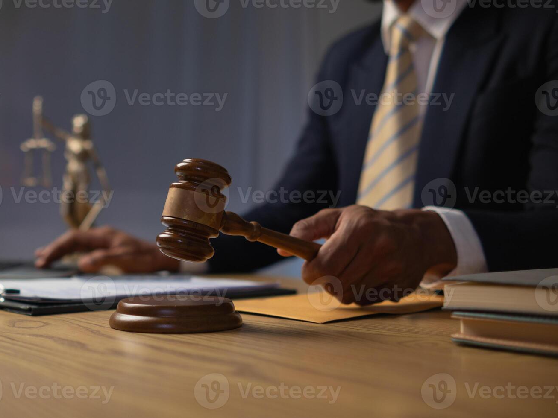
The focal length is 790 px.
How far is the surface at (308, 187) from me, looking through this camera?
The surface at (308, 187) appears at a camera distance of 47.2 in.

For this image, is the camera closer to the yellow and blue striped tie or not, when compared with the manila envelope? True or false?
false

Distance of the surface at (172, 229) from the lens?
From where the picture was taken, the surface at (172, 229) is about 22.3 in away.

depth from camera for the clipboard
The clipboard is at a depth of 24.8 in.

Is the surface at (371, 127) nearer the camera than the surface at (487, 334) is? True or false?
false

